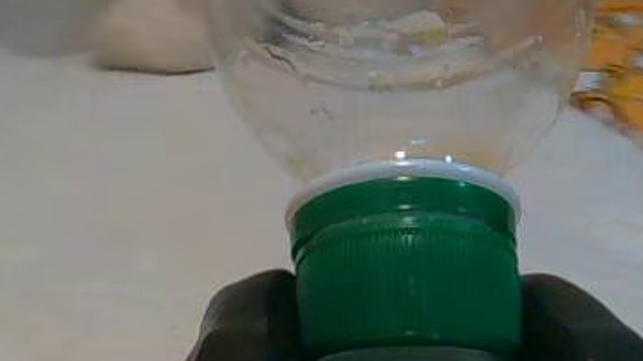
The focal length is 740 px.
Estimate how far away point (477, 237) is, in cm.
8.5
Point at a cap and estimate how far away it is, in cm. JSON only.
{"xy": [409, 282], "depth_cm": 8.0}
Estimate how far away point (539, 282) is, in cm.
9.5
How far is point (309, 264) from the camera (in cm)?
8.9
